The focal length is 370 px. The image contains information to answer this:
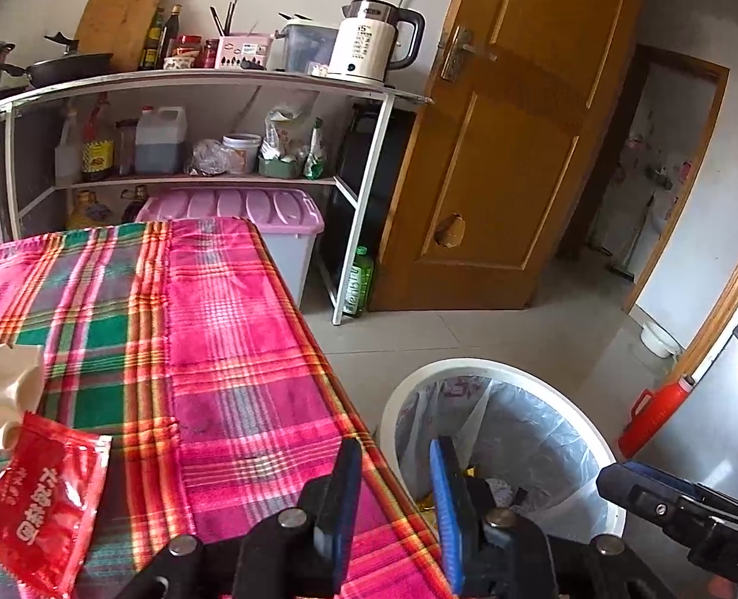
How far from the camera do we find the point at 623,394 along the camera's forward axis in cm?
123.0

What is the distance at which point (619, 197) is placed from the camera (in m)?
2.580

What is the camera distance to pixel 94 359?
20.3 cm

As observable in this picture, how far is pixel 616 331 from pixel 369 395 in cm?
163.9

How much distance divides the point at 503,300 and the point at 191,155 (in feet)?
4.360

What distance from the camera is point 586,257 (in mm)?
2676

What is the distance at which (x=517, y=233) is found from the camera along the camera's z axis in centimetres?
130.9

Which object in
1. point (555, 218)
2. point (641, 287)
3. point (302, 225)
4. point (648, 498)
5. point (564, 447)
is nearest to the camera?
point (648, 498)

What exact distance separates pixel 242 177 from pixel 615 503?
1172mm

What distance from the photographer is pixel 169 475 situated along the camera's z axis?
0.500ft

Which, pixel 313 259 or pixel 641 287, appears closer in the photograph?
pixel 313 259

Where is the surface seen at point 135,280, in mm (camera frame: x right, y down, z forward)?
(-214, -25, 287)

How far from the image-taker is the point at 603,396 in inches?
46.50

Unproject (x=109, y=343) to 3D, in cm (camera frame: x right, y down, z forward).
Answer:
(-19.2, 2.4, 21.9)

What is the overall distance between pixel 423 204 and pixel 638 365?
4.632ft

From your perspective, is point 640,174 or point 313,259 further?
point 640,174

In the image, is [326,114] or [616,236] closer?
[326,114]

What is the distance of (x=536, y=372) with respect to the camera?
3.982ft

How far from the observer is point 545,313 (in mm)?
1654

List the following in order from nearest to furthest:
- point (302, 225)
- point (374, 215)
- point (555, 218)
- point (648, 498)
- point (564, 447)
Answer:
point (648, 498) → point (564, 447) → point (302, 225) → point (374, 215) → point (555, 218)

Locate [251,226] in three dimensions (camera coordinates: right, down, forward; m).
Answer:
(-0.146, -0.094, 0.437)

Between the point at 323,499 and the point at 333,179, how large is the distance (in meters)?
1.203

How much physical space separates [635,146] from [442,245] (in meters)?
2.615
